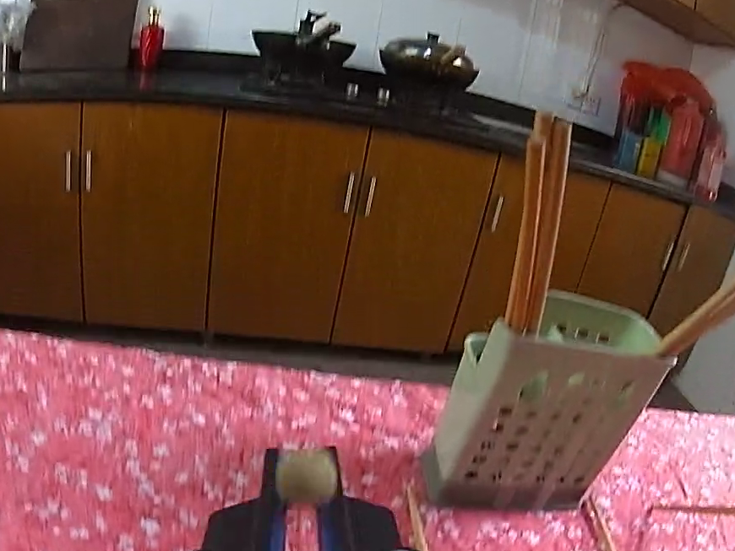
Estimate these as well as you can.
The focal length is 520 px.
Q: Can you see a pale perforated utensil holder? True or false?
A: True
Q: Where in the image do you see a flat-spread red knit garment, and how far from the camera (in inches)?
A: This image doesn't seem to have a flat-spread red knit garment in it.
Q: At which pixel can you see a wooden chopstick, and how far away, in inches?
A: (x=306, y=473), 4.3 inches
